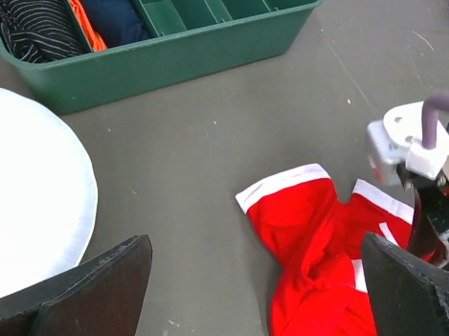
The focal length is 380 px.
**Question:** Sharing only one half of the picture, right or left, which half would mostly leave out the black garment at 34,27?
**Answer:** Right.

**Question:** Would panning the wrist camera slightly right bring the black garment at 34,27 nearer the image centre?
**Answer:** No.

